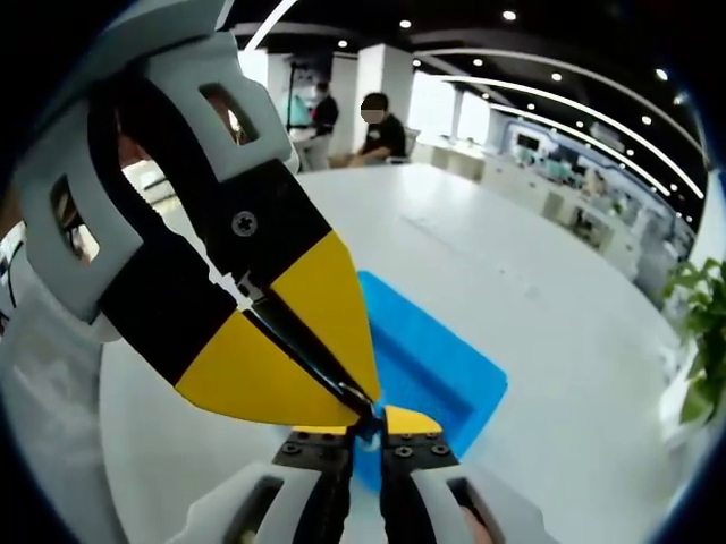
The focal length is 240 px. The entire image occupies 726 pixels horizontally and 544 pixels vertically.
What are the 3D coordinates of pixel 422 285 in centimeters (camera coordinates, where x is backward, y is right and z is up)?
(-30.9, 7.4, 0.7)

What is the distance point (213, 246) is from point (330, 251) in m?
0.028

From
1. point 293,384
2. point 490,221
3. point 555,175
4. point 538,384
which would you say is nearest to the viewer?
point 293,384

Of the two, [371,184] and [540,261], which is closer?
[540,261]

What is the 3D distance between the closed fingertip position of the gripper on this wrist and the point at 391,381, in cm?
7.5

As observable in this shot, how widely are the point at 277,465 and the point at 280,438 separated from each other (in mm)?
120

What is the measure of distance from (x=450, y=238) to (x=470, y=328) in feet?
0.720

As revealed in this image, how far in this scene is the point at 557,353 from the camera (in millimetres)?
228

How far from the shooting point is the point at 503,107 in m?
3.580

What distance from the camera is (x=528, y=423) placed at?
0.164 meters

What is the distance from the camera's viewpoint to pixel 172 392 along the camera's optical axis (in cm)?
15.7

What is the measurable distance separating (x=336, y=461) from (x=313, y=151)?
2299mm

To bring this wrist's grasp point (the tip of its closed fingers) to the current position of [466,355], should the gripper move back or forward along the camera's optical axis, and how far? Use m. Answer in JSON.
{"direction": "forward", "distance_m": 0.041}

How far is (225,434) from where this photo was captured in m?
0.143

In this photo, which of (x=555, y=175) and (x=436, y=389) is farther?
(x=555, y=175)

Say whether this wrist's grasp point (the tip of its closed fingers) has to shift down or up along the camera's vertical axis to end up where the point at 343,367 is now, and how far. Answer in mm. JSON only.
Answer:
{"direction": "up", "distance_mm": 42}

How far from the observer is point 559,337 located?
24.8 centimetres

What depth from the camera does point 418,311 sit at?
0.635ft

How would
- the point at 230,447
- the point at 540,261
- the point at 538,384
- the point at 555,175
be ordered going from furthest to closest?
the point at 555,175, the point at 540,261, the point at 538,384, the point at 230,447

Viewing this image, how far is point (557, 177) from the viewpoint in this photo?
318.9 centimetres

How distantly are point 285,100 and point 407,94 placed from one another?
2.682 metres

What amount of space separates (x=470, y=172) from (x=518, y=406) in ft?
9.538

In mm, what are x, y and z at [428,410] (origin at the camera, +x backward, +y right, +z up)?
(-176, 51, -99)

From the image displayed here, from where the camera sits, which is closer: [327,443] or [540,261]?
[327,443]

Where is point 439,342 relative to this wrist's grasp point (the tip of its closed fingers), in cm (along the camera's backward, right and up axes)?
(-6.0, 5.5, 1.9)

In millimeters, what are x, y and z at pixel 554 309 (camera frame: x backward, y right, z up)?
(-291, 294, -31)

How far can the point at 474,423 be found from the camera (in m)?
0.128
